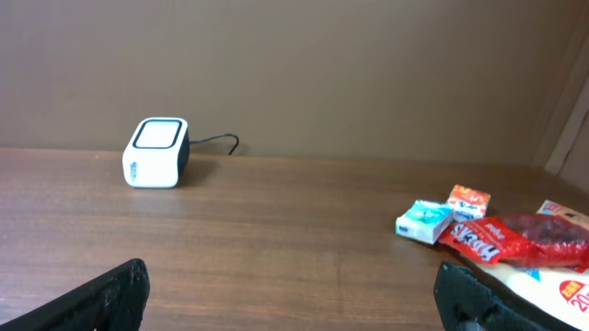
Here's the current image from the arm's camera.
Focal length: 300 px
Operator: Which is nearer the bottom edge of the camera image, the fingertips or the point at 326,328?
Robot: The point at 326,328
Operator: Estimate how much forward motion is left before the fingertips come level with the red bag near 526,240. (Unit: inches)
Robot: 7.4 in
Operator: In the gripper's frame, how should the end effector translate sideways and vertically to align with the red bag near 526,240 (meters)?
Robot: 0.255 m right, 0.137 m down
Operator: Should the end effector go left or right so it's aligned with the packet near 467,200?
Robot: Right
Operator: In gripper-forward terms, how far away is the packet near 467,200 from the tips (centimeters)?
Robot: 32.0 cm
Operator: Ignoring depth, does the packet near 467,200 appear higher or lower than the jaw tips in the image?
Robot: Higher
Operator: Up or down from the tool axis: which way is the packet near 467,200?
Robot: Down
